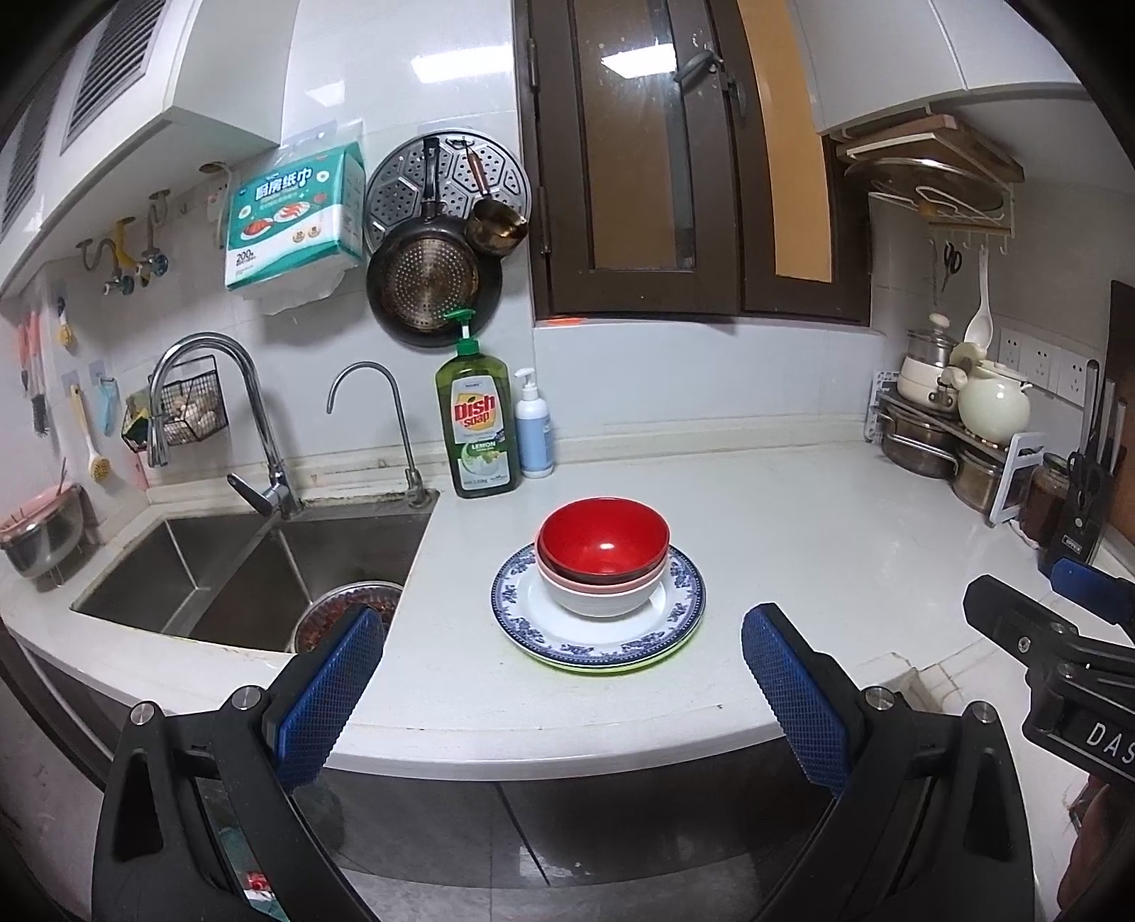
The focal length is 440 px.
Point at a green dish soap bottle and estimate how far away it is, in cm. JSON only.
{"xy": [474, 398], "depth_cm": 58.7}
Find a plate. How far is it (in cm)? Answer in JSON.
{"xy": [561, 638], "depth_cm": 36.4}
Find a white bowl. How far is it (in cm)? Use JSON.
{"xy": [616, 603], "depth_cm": 35.6}
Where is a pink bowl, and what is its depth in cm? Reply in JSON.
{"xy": [550, 574], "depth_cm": 36.3}
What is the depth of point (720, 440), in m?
0.751
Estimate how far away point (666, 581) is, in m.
0.425
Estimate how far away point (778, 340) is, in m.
0.688
